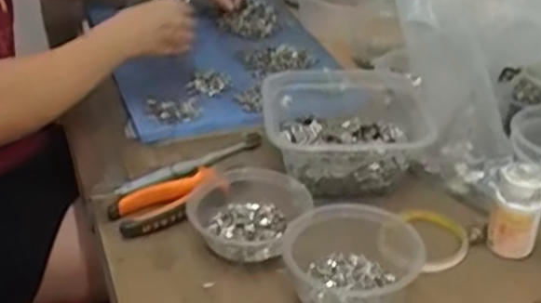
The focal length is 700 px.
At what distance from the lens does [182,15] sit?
878mm

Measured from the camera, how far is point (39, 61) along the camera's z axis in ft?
2.552

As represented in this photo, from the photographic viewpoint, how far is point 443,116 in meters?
0.705

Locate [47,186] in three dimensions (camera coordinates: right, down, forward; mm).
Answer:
(-267, 42, 850)

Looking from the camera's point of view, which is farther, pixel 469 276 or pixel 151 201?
pixel 151 201

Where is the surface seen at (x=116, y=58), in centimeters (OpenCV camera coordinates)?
(-18.3, -11.2, 84.5)

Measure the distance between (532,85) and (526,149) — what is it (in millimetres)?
95

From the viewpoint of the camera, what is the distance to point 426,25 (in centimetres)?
71.5

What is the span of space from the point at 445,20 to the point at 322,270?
278mm

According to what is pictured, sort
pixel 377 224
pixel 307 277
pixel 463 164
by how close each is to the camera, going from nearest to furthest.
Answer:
pixel 307 277, pixel 377 224, pixel 463 164

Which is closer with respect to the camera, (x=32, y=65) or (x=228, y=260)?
(x=228, y=260)

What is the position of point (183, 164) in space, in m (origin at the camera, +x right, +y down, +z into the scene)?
(-0.092, 0.014, 0.752)

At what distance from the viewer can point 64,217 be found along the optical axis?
33.94 inches

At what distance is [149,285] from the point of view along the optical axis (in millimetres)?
614

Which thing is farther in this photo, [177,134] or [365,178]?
[177,134]

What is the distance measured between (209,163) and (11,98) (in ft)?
0.866

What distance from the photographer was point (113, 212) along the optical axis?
693mm

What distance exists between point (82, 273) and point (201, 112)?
0.879ft

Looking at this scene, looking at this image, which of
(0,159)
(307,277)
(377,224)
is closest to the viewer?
(307,277)

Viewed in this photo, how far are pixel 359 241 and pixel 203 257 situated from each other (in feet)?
0.482

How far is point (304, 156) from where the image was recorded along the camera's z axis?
0.699m

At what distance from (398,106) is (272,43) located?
0.848ft

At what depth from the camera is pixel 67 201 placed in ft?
2.814
